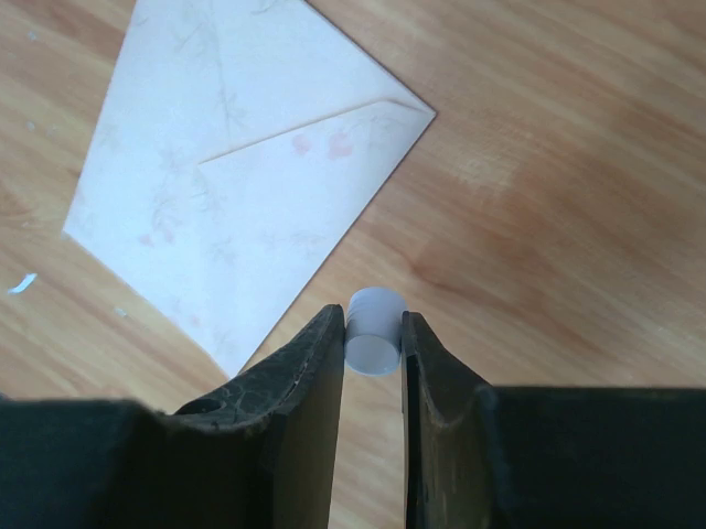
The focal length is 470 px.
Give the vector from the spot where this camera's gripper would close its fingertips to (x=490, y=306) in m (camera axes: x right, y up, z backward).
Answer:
(0.044, 0.002, -0.021)

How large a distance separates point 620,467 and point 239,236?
7.34 inches

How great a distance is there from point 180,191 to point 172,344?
87 millimetres

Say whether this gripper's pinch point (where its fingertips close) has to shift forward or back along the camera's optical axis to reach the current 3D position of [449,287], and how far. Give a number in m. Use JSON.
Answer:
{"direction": "forward", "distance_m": 0.025}

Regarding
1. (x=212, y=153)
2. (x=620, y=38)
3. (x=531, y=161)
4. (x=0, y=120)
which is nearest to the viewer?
(x=620, y=38)

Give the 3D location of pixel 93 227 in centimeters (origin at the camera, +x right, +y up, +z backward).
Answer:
(-12.4, 1.8, -23.7)

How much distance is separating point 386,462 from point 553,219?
0.458 feet

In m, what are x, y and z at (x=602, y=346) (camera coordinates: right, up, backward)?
(0.088, -0.029, -0.159)

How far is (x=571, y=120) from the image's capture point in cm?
13.6

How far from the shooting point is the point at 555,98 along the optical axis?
13.6 centimetres

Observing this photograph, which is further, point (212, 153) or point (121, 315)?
point (121, 315)

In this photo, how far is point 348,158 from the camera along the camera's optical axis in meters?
0.17

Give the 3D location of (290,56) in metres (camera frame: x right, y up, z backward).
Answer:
(-0.021, 0.071, -0.163)

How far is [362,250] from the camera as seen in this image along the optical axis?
0.18 m

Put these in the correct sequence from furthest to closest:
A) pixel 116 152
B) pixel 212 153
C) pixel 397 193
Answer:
1. pixel 116 152
2. pixel 212 153
3. pixel 397 193

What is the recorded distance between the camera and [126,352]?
0.27 m

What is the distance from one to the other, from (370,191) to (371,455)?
0.13m

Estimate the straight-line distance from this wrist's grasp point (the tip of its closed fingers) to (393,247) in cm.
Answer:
3.8

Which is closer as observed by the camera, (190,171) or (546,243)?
(546,243)

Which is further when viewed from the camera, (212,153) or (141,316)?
(141,316)

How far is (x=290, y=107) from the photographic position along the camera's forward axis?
17.1cm

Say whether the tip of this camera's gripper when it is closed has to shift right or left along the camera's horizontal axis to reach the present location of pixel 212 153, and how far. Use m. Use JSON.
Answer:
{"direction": "left", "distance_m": 0.062}

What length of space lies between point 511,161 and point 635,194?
1.53 inches

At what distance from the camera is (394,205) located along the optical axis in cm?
17.1

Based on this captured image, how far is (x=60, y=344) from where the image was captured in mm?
291

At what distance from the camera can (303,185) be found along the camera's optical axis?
18.0 centimetres

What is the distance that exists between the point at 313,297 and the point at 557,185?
0.11 m
